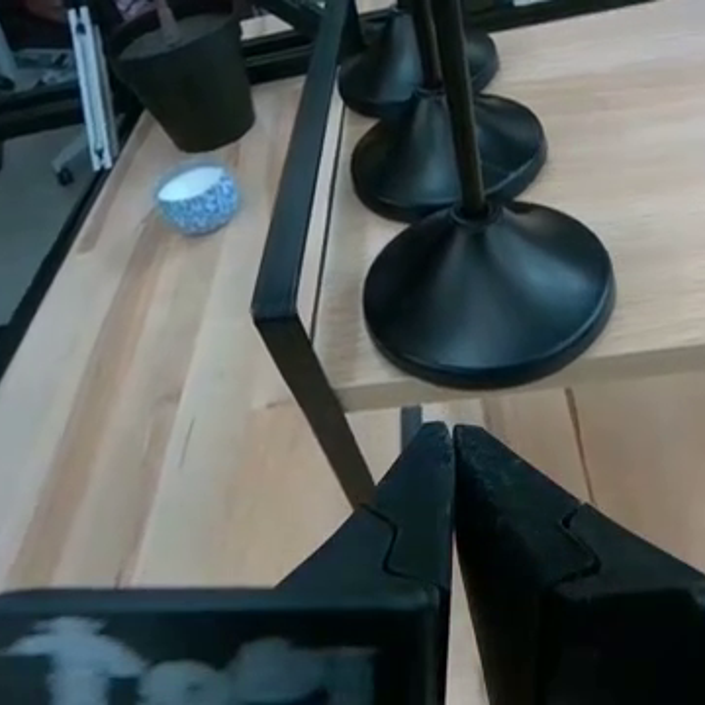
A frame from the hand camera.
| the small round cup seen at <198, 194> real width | 6.0 cm |
